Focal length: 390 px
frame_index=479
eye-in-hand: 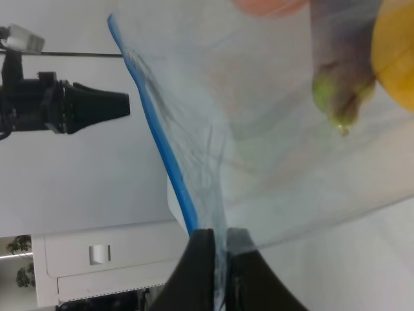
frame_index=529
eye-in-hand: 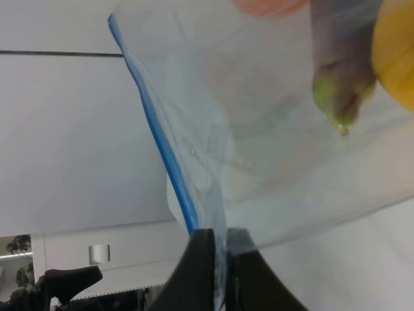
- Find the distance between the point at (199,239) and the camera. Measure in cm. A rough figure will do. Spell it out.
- eleven centimetres
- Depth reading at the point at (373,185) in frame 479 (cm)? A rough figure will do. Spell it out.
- thirty-three centimetres
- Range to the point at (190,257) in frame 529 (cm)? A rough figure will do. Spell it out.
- ten centimetres
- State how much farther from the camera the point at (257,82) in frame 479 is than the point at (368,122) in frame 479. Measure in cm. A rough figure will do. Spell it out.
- nine centimetres
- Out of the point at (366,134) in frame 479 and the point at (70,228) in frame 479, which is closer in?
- the point at (366,134) in frame 479
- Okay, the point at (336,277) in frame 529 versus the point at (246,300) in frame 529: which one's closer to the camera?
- the point at (246,300) in frame 529
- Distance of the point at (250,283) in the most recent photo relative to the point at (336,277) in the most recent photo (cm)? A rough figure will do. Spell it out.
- twenty-eight centimetres
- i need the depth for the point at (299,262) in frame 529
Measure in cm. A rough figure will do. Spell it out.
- thirty-nine centimetres
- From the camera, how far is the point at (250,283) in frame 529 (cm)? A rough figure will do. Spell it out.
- nine centimetres
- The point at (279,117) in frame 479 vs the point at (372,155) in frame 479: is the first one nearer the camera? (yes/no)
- no
